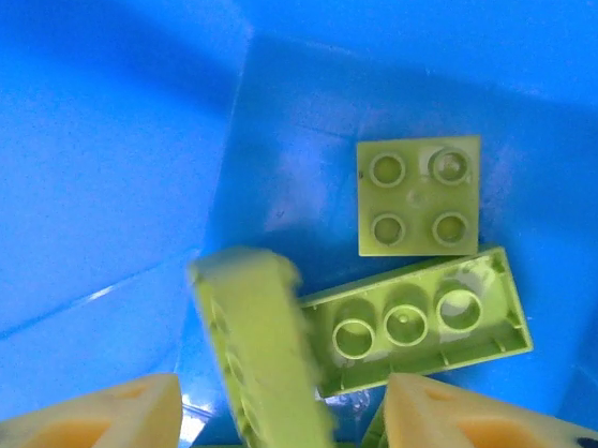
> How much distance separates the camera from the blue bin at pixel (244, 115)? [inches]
About 5.3 in
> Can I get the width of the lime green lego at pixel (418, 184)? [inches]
About 1.2 in
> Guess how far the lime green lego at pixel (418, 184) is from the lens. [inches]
About 4.4 in
